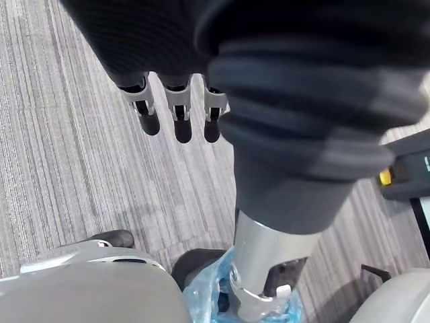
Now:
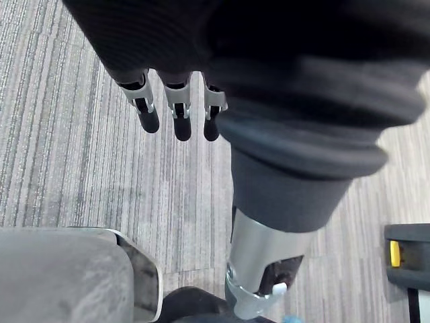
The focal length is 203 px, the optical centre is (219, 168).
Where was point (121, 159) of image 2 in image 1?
[113, 176]
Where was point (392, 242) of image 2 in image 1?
hidden
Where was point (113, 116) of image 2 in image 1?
[96, 147]
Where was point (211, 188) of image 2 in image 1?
[189, 174]
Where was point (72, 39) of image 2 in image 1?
[45, 104]
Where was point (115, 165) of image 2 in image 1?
[110, 182]
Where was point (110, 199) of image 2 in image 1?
[115, 207]
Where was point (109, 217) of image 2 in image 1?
[119, 219]
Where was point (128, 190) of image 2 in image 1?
[126, 197]
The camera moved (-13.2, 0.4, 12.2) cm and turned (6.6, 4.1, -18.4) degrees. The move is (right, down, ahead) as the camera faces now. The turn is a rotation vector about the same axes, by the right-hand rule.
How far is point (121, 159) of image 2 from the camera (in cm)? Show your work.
In image 1: (113, 176)
Lens distortion: small
Without the rotation = (113, 176) rotated by (-6.6, -4.1, 18.4) degrees = (93, 162)
Shift in x = 93 − 121 = -28 px
Pixels from centre = 93 − 219 = -126 px
Depth = (focal length × move right − pixels from centre × move ahead) / shift = (203 × (-13.2) − (-126) × 12.2) / (-28) = (-2679.6 − (-1537.2)) / (-28) = -1142.4 / (-28) = 40.8 cm
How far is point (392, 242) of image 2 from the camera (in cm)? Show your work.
In image 1: hidden, so can't triangulate
Depth ≈ 104.9 cm
